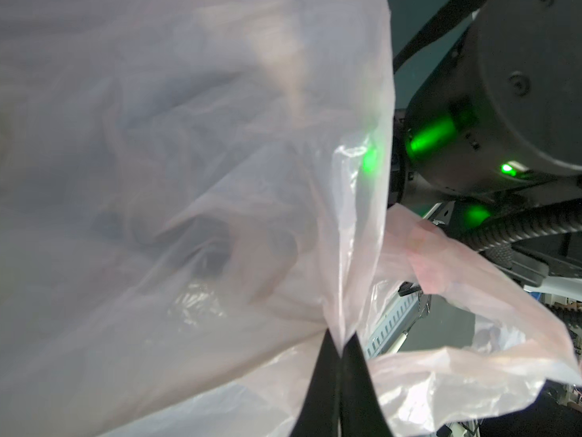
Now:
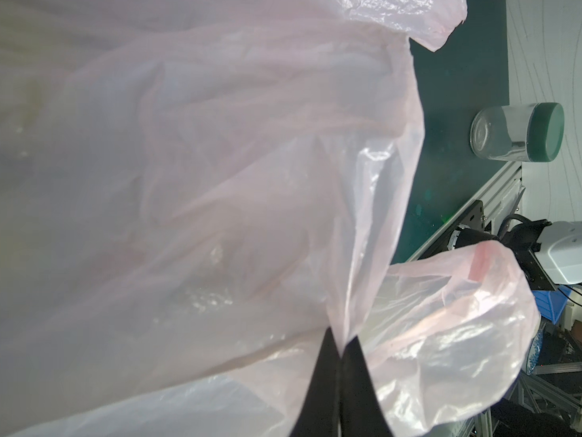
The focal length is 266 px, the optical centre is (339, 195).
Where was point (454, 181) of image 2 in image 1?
hidden
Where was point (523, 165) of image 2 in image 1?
hidden
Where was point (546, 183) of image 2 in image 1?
hidden
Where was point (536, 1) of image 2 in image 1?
out of view
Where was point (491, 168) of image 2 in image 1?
hidden
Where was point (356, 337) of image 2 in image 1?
on the gripper
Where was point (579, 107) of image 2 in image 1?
hidden
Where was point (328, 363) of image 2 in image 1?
on the gripper
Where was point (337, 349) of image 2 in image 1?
on the gripper
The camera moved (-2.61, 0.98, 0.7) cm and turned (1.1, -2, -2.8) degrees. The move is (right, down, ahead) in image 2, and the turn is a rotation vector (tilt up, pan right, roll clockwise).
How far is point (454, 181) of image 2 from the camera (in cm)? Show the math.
In image 1: hidden, so can't triangulate
Estimated depth ≈ 44.8 cm
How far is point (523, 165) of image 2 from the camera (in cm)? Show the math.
In image 1: hidden, so can't triangulate
Estimated depth ≈ 61.4 cm
